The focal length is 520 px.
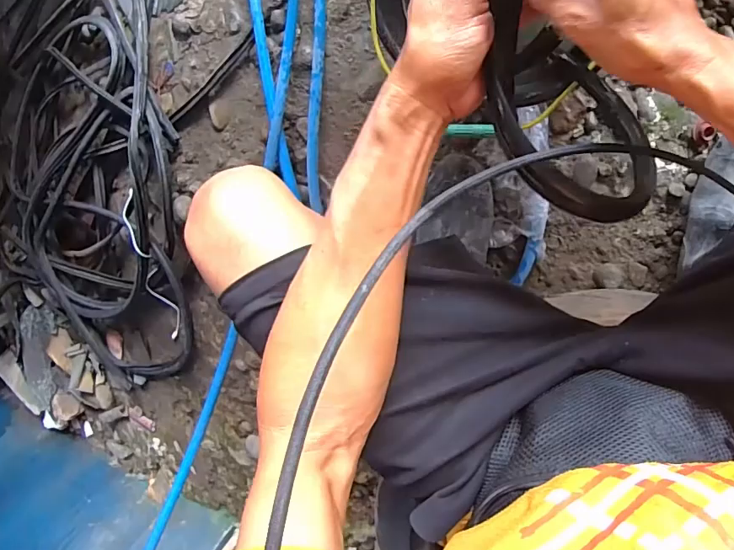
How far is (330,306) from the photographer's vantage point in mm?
309

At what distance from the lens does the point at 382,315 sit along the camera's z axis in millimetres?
324

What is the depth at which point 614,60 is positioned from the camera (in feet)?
0.720

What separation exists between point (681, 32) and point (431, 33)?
0.132m

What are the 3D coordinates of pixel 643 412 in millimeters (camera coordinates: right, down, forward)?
(190, 102, 320)

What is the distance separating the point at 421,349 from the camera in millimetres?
386

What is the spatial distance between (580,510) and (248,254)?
0.258 m

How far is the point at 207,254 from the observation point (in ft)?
1.177

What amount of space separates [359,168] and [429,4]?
101 mm

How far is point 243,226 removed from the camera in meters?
0.347

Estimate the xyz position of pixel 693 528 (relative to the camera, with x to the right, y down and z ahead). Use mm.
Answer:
(152, 135, 201)

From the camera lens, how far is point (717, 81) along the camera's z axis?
0.634 feet

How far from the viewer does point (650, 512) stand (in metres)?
0.219

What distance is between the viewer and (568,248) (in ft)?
2.250

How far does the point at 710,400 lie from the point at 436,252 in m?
0.250

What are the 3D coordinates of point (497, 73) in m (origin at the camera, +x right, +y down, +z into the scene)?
(0.074, -0.121, 0.287)
